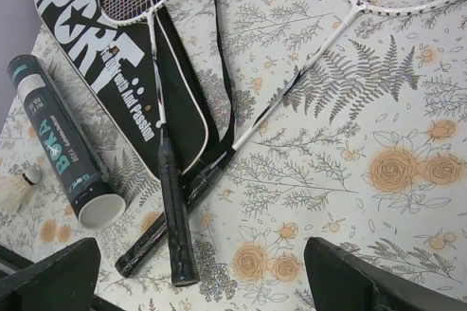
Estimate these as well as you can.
Since the black cylindrical tube won't move, the black racket handle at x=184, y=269 must go to the left in the image to meet it.
Along the image's vertical axis, the black racket handle is displaced from the black cylindrical tube in this direction: down.
